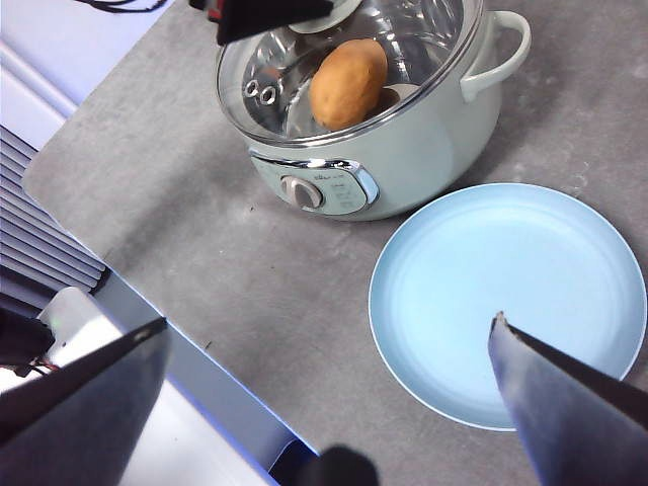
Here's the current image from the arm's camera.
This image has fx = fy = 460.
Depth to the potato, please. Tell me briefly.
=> Roughly 41.7 cm.
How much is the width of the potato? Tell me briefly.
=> 6.4 cm, roughly.
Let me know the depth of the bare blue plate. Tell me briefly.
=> Approximately 36.6 cm.
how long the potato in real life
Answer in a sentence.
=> I make the potato about 9.3 cm.
